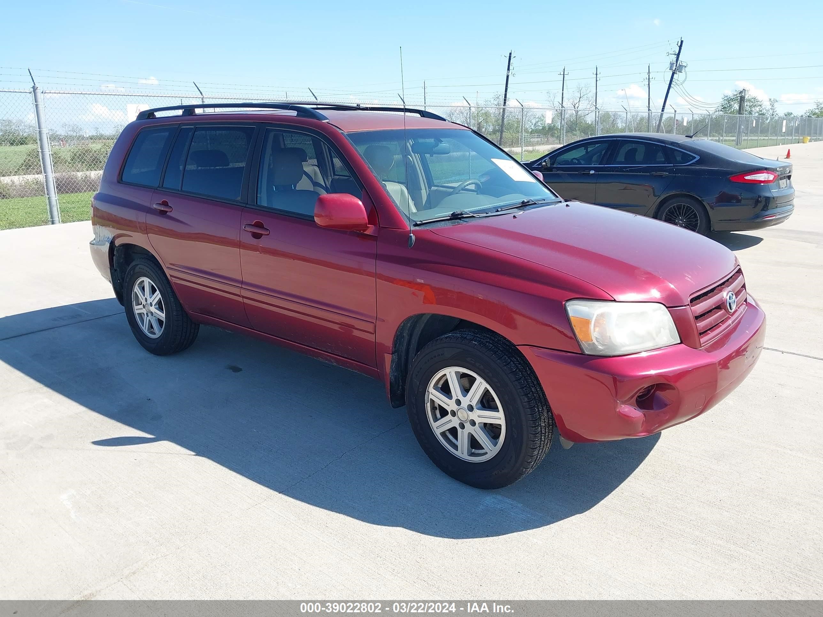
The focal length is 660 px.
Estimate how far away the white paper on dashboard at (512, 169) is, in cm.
459.0
